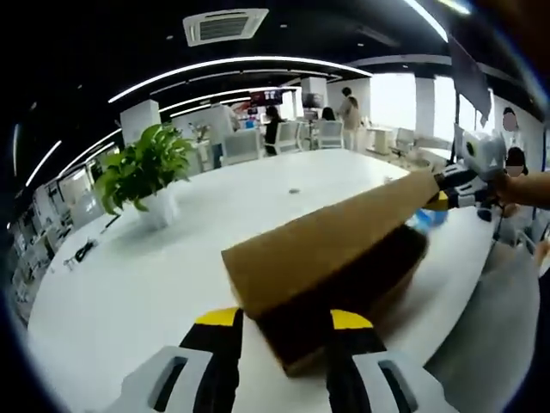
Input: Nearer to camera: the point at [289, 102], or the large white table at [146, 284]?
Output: large white table at [146, 284]
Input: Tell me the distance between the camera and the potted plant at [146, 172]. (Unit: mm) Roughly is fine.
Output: 396
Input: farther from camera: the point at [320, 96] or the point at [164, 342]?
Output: point at [320, 96]
